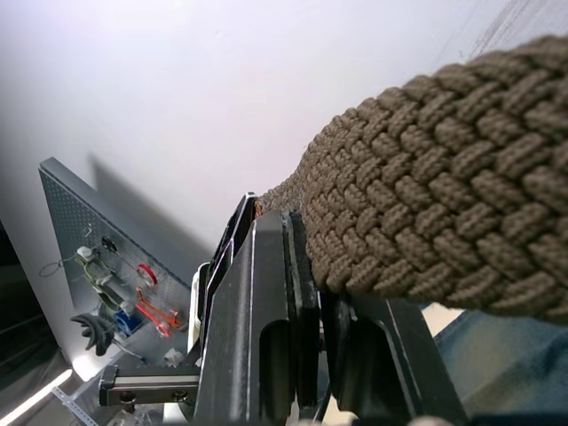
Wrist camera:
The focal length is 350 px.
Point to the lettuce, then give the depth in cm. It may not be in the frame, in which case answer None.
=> None
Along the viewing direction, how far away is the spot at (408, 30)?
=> About 57.8 cm
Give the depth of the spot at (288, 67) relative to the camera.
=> About 71.2 cm
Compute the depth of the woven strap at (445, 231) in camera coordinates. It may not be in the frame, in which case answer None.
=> About 5.6 cm
